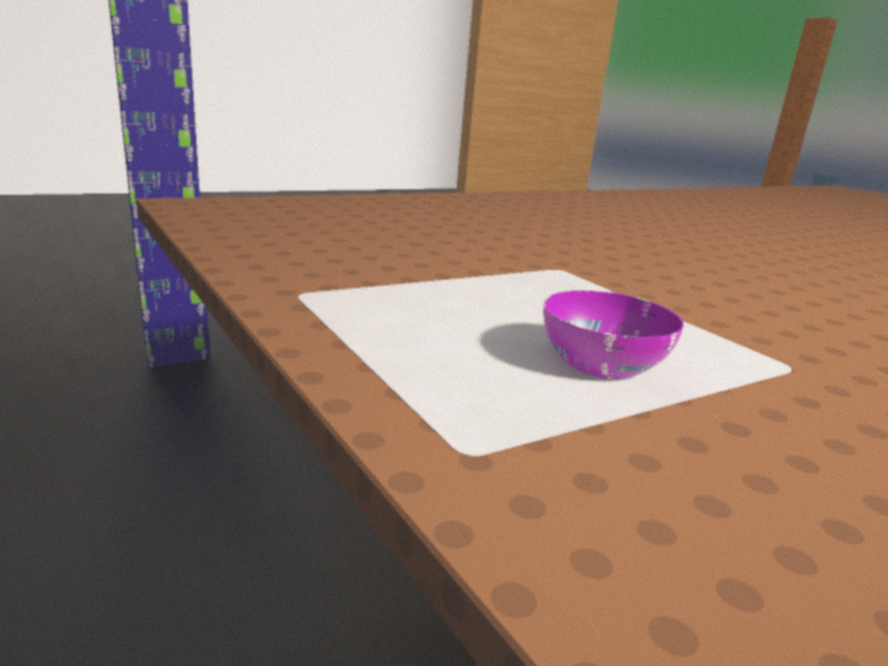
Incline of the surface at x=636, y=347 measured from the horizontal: 82°
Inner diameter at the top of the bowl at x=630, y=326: 0.096 m
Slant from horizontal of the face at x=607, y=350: 76°
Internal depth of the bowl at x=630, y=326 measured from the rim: 0.032 m
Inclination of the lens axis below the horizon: 22°
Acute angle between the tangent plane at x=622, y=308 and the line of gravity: 13°
